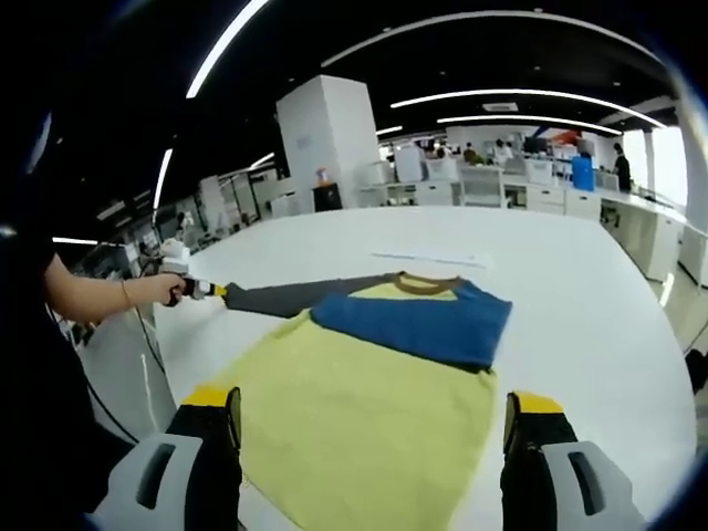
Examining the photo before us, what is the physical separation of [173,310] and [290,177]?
330.7 cm

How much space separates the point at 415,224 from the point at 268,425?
2.482ft

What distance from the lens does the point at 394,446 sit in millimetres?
182

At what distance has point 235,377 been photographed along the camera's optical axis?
29.3 cm

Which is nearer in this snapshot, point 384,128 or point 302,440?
point 302,440

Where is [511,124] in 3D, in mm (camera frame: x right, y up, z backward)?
(3616, 3981, -4026)

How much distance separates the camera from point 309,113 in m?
2.555

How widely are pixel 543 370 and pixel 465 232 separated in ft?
1.710

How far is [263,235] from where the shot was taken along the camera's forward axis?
1.234 metres

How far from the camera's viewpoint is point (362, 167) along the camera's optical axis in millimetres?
2963

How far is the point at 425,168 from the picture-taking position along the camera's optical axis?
2298mm

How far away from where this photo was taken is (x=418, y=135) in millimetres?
5092

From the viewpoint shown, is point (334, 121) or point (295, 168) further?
point (295, 168)

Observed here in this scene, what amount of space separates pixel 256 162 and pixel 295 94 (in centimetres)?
258.8

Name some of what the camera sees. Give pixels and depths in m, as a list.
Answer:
- yellow garment (365, 409): 0.226 m

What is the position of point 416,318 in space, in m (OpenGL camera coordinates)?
(0.072, -0.051, -0.335)

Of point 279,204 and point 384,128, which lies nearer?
point 279,204

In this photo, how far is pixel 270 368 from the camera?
302 millimetres
